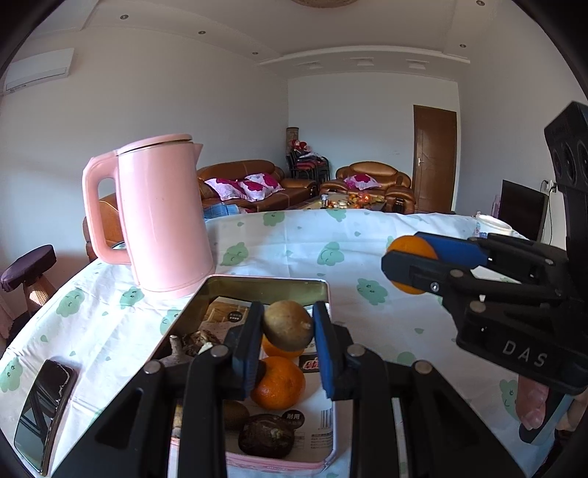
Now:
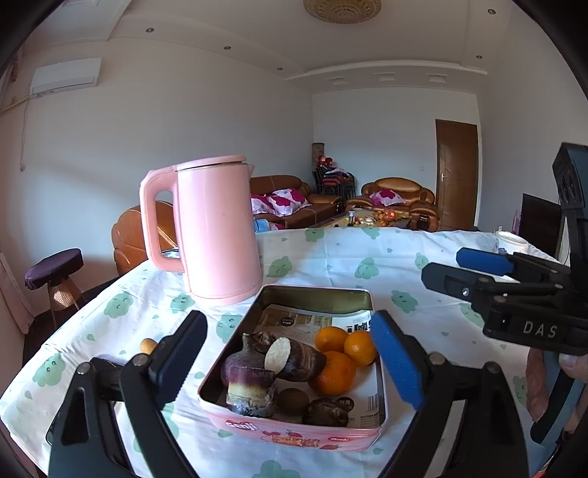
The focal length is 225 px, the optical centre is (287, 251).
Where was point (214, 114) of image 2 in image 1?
[186, 100]
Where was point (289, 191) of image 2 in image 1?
[261, 176]
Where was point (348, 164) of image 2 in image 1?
[322, 148]
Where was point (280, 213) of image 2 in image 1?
[252, 198]
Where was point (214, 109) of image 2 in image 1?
[186, 94]
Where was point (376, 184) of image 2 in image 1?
[351, 167]
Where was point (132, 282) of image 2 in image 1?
[84, 277]
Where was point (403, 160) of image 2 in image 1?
[379, 144]
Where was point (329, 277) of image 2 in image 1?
[288, 264]
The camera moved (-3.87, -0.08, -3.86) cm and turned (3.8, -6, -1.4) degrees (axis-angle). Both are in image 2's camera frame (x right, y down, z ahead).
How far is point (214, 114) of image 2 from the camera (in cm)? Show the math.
In image 1: (186, 100)
Lens distortion: too large to triangulate
Depth ≈ 247.8 cm
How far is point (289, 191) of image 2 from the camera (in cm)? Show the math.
In image 1: (261, 176)
Lens distortion: small
Corrected for the turn = (261, 176) rotated by (-3.8, 6, 1.4) degrees = (287, 192)
Disparity in x = 287 - 289 = -2 px, too small to triangulate
Depth ≈ 318.6 cm
